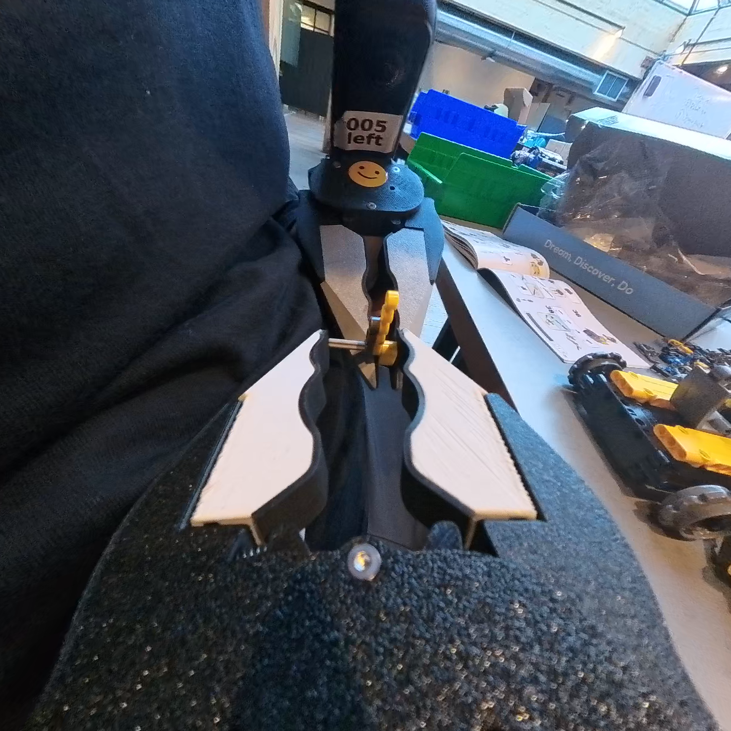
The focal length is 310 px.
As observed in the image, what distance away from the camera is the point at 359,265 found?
0.568 ft

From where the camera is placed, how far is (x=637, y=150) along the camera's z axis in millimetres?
444

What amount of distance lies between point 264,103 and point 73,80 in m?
0.093

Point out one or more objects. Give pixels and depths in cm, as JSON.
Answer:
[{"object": "dark sleeve", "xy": [138, 237], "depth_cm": 10.3}]

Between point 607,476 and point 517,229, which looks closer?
point 607,476

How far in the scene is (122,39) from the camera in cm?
8.8

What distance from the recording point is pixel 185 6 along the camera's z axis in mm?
108

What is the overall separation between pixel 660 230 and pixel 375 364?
0.561 m

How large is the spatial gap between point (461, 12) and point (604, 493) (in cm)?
742.3

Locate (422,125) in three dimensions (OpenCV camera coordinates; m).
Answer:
(0.153, -0.638, 0.816)

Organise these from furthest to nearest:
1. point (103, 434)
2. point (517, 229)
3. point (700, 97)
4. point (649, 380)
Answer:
point (700, 97) → point (517, 229) → point (649, 380) → point (103, 434)

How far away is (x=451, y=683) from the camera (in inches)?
1.56

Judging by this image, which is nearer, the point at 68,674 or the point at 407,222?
the point at 68,674

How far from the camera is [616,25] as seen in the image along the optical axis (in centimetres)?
491.9

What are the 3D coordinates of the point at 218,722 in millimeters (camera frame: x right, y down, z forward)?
(-18, 43, 37)

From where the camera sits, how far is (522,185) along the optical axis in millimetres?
571

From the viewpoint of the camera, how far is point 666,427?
7.08 inches

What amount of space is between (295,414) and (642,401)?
0.786ft
